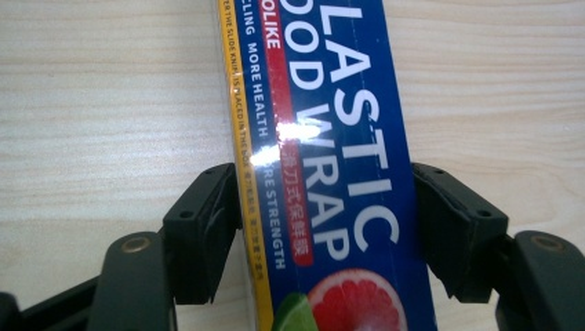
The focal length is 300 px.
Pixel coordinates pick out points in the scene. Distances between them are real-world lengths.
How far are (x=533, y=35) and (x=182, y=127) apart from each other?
0.646ft

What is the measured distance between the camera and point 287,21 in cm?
8.2

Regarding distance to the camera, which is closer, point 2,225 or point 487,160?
point 2,225

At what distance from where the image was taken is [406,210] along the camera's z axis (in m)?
0.08

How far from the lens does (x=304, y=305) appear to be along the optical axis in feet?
0.23

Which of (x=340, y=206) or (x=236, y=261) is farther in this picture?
(x=236, y=261)

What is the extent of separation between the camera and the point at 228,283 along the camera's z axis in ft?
0.41

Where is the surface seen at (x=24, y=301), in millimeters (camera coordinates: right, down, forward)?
(-100, 50, 111)

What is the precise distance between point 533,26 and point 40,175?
255mm

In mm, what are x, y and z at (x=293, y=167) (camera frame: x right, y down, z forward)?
(0, 0, 76)

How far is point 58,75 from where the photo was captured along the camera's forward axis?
0.394 feet

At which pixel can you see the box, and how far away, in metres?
[331,171], 0.078 metres

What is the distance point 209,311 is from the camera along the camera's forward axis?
0.402ft

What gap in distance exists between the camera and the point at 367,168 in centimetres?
8.1

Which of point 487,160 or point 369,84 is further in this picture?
point 487,160

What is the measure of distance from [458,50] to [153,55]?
0.15m

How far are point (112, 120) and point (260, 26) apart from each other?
7.9 centimetres

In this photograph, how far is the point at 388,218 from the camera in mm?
80
